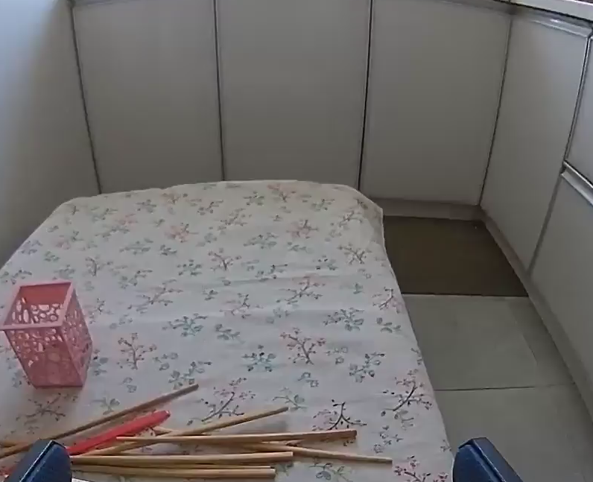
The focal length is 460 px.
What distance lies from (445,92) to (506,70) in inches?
8.04

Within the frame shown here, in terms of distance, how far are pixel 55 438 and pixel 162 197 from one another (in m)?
0.540

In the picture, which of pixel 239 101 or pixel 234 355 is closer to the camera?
pixel 234 355

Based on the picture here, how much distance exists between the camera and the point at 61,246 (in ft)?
2.343

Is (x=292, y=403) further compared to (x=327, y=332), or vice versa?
(x=327, y=332)

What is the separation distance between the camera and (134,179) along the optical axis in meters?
1.360

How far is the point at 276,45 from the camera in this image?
116.0 centimetres

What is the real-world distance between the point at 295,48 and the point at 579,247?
0.857 meters

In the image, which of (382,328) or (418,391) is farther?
(382,328)

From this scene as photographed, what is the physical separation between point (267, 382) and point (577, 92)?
89.9 cm

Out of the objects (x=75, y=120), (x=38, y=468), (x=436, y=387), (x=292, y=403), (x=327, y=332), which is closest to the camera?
(x=38, y=468)

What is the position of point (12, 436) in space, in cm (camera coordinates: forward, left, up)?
(39.4, 31.0, -20.3)

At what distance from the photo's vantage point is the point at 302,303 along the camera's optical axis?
0.606 meters

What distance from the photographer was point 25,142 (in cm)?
91.2

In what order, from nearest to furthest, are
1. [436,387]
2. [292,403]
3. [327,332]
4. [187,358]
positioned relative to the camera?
[292,403], [187,358], [327,332], [436,387]

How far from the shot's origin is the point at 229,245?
725mm

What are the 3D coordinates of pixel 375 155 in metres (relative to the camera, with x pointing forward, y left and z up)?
(1.336, -0.236, 0.258)

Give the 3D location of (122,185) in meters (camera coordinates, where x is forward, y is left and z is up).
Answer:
(1.366, 0.542, 0.188)

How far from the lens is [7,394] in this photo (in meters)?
0.441

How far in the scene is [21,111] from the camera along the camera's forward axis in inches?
34.70

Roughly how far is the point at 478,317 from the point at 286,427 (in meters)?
0.798

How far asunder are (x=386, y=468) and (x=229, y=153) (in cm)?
107.8

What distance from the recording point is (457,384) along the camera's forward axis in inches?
35.26
